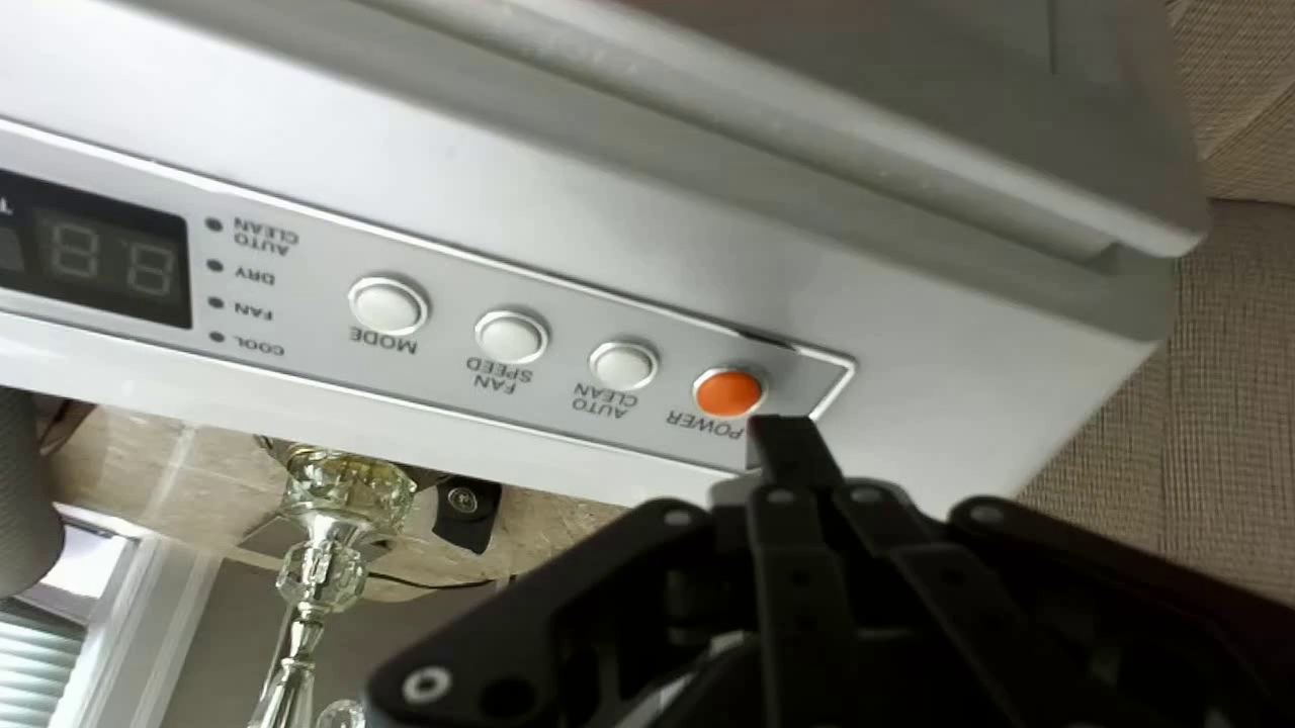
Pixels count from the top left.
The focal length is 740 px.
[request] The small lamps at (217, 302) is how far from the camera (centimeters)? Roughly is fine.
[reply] 15 cm
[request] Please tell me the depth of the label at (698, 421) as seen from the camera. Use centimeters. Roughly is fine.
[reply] 18 cm
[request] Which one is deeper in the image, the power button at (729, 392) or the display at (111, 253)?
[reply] the power button
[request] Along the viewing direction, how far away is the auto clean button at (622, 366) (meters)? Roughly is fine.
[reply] 0.17 m
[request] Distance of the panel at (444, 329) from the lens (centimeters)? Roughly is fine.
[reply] 16 cm
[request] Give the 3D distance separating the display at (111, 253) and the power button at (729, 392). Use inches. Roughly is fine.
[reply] 5 in
